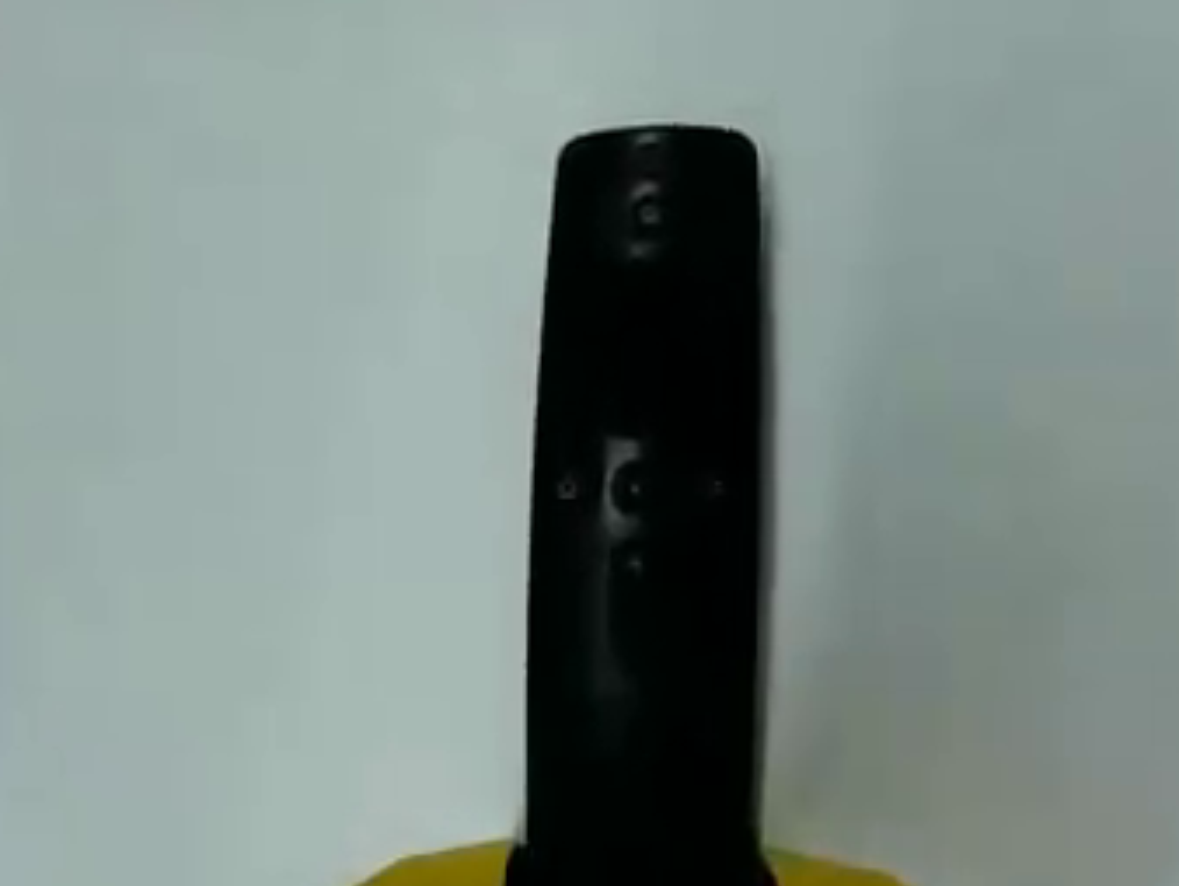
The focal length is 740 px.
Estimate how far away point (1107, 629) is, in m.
0.121
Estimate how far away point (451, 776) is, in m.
0.125
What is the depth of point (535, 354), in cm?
13.3
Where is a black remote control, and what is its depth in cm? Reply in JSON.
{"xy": [643, 545], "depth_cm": 11.1}
